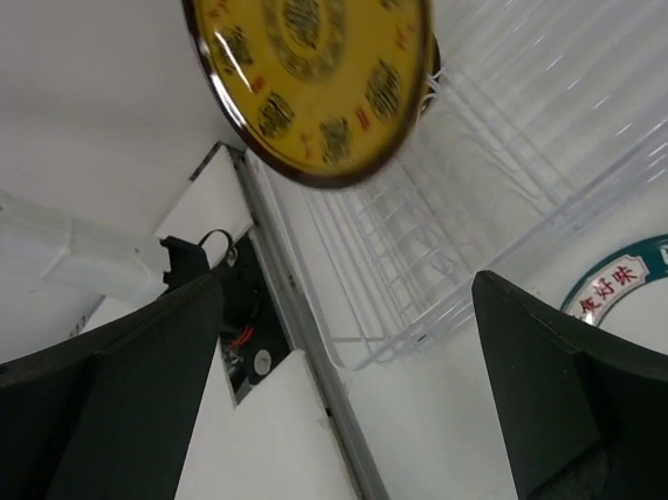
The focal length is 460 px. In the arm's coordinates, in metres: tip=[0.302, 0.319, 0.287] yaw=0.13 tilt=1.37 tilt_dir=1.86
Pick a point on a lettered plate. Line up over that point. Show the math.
Lettered plate: at (661, 292)
Spot straight below the gripper: (580, 366)
Error right in the picture ~ 0.064 m
Error up in the picture ~ 0.038 m
Picture right, in the arm's axes = (cos(yaw), sin(yaw)) = (cos(0.13), sin(0.13)) = (0.992, 0.130)
Picture up, in the arm's axes = (-sin(yaw), cos(yaw)) = (-0.130, 0.992)
Move = error right * picture right + error up * picture up = 0.064 * (0.992, 0.130) + 0.038 * (-0.130, 0.992) = (0.059, 0.046) m
New position = tip + move = (0.302, 0.319) + (0.059, 0.046) = (0.361, 0.365) m
Distance to move = sqrt(0.059**2 + 0.046**2) = 0.075 m
Lined up to begin with (within 0.02 m)? 0.075 >= 0.02, so no
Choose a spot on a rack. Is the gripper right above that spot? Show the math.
Rack: at (584, 47)
Spot straight below the gripper: (580, 366)
Error right in the picture ~ 0.059 m
Error up in the picture ~ 0.262 m
Picture right, in the arm's axes = (cos(yaw), sin(yaw)) = (cos(0.13), sin(0.13)) = (0.992, 0.130)
Picture up, in the arm's axes = (-sin(yaw), cos(yaw)) = (-0.130, 0.992)
Move = error right * picture right + error up * picture up = 0.059 * (0.992, 0.130) + 0.262 * (-0.130, 0.992) = (0.024, 0.268) m
New position = tip + move = (0.302, 0.319) + (0.024, 0.268) = (0.326, 0.587) m
Distance to move = sqrt(0.024**2 + 0.268**2) = 0.269 m
Lined up (within 0.02 m)? 0.269 >= 0.02, so no
